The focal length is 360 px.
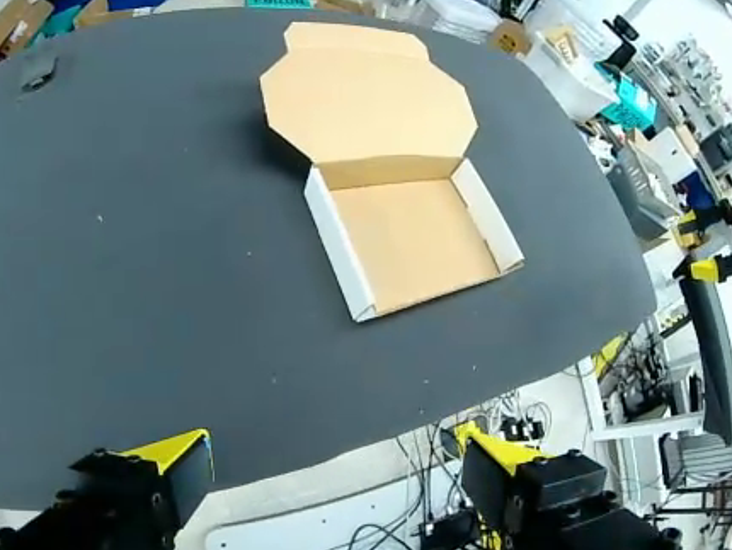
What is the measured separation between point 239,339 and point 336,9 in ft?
7.034

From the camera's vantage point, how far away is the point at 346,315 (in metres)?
0.314

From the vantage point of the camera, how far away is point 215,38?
41.9 centimetres

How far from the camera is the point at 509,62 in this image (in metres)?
0.717

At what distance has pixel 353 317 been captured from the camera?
12.16 inches

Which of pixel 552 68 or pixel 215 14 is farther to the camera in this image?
pixel 552 68

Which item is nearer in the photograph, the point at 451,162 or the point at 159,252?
the point at 159,252

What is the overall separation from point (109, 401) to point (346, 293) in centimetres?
22.0

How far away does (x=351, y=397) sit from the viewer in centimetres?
28.6

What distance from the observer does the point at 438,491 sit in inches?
35.54

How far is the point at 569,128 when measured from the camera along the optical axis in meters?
0.674

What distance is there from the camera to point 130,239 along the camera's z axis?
0.271 meters

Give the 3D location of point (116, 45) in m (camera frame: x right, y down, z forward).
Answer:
(-0.362, -0.364, 0.361)

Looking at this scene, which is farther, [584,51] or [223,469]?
[584,51]

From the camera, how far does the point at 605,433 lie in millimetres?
1277

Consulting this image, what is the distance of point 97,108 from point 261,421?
16.00 inches

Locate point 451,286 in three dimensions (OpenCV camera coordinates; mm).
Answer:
(88, 11, 360)

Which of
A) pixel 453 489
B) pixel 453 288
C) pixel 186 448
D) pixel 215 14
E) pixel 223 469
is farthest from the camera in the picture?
pixel 453 489

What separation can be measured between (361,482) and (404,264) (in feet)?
2.634

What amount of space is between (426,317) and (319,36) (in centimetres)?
32.0

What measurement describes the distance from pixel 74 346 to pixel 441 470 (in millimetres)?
1003

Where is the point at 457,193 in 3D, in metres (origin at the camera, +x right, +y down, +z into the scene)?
(0.112, -0.101, 0.425)

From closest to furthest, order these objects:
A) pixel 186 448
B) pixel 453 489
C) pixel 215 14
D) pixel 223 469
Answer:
pixel 186 448, pixel 223 469, pixel 215 14, pixel 453 489
